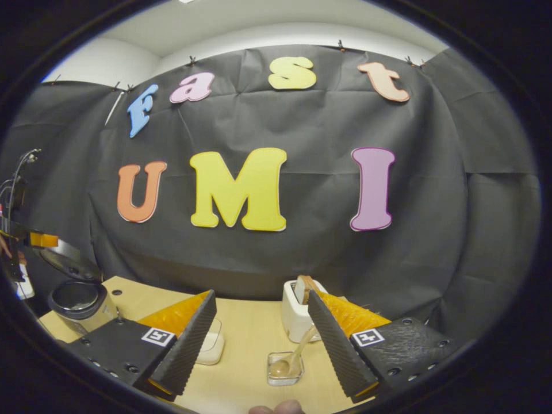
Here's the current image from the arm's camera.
In camera coordinates, the surface at [357, 275] has a depth of 656 mm.
The z-distance from the camera to the surface at [267, 221] is 633 mm.
Comparing how far the surface at [342, 146] and the surface at [155, 177] are from the camera, the nearer is the surface at [342, 146].
The z-distance from the camera to the surface at [343, 121] is 616 mm.
By my estimate, the surface at [279, 129] is 647 mm from the camera.
The Euclidean distance from the surface at [155, 177] to the surface at [357, 275] measures 973 mm.
The depth of the surface at [356, 234] is 610 mm.
